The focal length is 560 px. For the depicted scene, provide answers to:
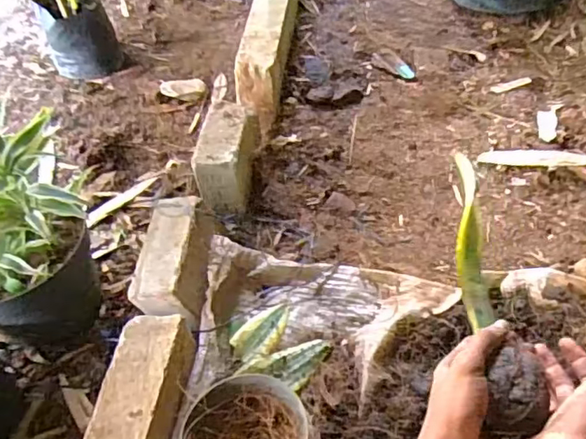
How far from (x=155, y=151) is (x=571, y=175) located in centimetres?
83.3

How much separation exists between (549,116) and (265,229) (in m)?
0.641

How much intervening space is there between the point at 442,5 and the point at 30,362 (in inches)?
48.74

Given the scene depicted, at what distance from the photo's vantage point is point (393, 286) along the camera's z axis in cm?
90.6

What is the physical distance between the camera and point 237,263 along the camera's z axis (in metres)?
0.914

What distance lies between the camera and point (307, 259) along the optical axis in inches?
37.61

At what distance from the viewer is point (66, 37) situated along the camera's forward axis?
127.5 centimetres

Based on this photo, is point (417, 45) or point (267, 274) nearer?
point (267, 274)

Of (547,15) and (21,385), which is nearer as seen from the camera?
(21,385)

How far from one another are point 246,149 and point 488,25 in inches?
30.12

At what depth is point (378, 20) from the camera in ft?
4.664

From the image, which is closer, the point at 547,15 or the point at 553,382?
the point at 553,382

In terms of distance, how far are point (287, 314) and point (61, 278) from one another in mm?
350

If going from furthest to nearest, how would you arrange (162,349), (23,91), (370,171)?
1. (23,91)
2. (370,171)
3. (162,349)

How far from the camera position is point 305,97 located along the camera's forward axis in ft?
4.069

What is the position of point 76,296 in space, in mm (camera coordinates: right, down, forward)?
(-336, 122, 911)

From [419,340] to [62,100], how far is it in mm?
961

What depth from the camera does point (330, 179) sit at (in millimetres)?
1076

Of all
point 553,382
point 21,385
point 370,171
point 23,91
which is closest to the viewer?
point 553,382

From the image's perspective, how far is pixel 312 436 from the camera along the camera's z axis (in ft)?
2.482

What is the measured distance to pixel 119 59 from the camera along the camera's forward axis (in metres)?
1.377

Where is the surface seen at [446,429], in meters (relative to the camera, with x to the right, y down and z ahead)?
(0.116, 0.159, 0.412)

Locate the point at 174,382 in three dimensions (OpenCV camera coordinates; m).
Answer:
(-0.149, 0.207, 0.727)
